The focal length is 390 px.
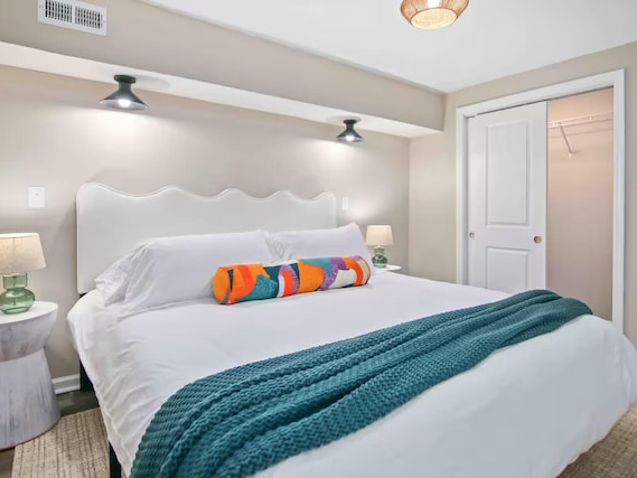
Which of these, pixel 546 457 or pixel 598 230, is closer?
pixel 546 457

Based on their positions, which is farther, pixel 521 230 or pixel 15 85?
pixel 521 230

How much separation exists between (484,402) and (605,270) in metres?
3.52

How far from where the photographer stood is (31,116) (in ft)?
7.20

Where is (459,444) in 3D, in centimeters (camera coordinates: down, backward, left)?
(51, -98, -35)

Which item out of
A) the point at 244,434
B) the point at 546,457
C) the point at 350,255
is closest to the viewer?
the point at 244,434

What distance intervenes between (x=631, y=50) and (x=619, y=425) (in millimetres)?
2446

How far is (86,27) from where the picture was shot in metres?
2.01

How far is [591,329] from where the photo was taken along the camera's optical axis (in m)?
1.63

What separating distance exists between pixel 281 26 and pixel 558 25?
1741 millimetres

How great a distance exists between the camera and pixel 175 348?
53.8 inches

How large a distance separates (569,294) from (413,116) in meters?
2.44

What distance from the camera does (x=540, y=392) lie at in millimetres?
1245

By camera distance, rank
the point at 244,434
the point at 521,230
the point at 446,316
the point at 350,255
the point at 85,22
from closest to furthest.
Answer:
1. the point at 244,434
2. the point at 446,316
3. the point at 85,22
4. the point at 350,255
5. the point at 521,230

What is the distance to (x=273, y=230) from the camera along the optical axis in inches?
121

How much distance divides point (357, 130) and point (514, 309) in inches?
98.9

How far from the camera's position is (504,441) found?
3.50 feet

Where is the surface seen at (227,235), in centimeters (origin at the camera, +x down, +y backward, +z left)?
(-2, -238, 56)

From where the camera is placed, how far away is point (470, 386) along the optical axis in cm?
113

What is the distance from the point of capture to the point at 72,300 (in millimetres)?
2360

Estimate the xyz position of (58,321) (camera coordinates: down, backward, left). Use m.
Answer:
(0.50, -2.33, 1.57)

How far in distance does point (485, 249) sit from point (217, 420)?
3.34m

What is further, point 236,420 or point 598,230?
point 598,230
